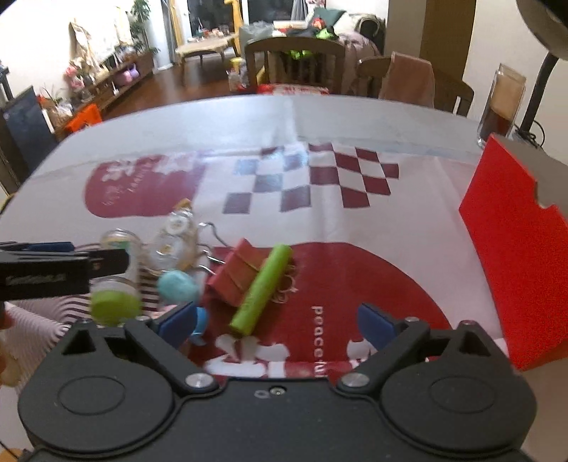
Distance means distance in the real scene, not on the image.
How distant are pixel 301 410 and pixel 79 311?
252mm

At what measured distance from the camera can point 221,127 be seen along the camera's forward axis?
0.394 meters

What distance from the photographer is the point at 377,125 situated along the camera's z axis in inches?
15.27

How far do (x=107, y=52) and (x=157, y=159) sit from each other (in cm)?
353.5

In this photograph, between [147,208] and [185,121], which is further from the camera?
[185,121]

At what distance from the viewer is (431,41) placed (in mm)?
1266

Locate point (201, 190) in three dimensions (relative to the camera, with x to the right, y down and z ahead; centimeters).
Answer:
(-8.8, -6.0, 29.7)

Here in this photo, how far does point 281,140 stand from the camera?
14.07 inches

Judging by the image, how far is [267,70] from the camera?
1502mm

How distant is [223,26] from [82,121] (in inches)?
103.74

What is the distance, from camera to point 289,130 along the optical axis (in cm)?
37.5

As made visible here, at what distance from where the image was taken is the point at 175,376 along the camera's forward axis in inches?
2.20

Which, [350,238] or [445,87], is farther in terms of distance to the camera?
[445,87]

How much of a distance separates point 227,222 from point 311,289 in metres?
0.111

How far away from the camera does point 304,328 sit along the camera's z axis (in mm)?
190

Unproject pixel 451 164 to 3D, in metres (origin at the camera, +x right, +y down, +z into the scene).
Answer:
(0.256, -0.116, 0.321)

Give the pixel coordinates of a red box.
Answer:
[515, 256]

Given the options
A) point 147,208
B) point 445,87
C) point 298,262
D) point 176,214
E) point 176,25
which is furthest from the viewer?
point 176,25
